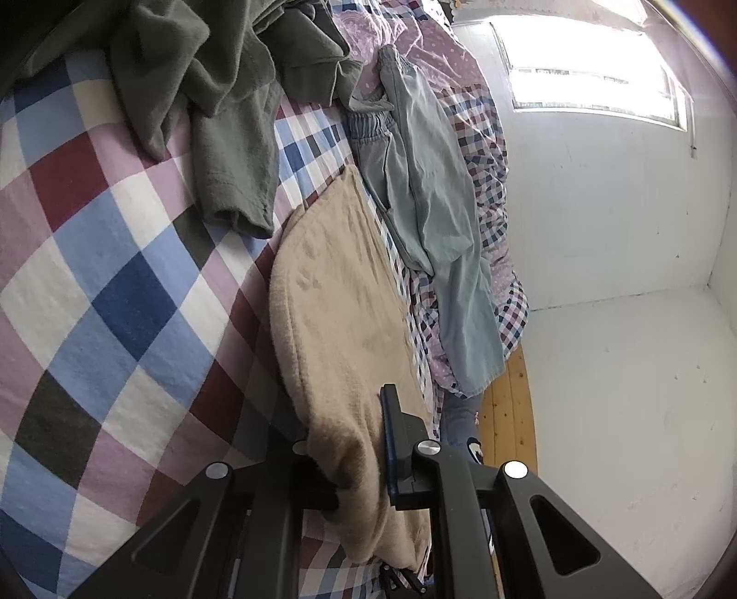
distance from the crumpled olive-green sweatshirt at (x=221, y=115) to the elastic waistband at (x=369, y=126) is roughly 29.4cm
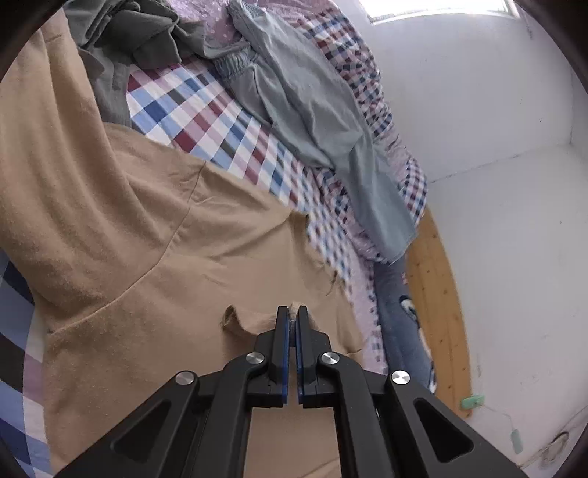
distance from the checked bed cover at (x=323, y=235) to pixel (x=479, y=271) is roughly 107.6cm
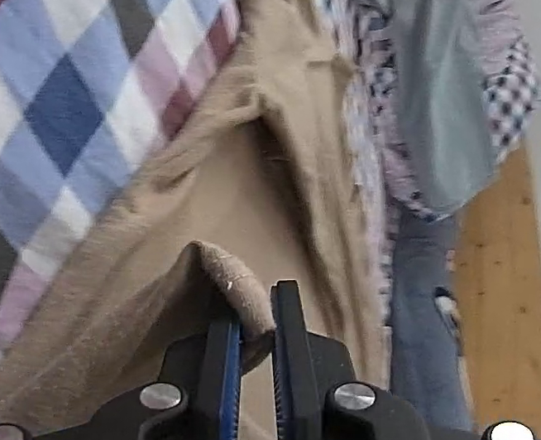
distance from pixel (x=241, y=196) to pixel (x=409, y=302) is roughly 88.5cm
